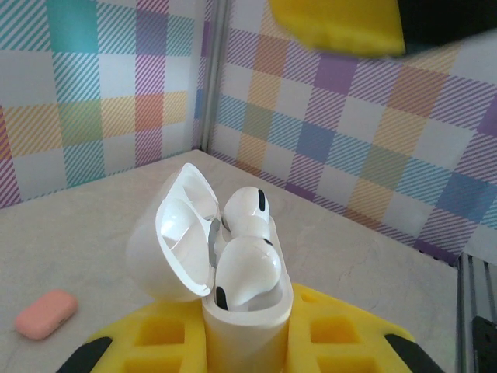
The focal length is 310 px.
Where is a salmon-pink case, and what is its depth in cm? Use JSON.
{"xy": [46, 313], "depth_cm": 35.0}
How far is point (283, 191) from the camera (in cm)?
77.5
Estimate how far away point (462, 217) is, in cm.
65.2
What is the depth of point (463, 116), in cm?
60.2
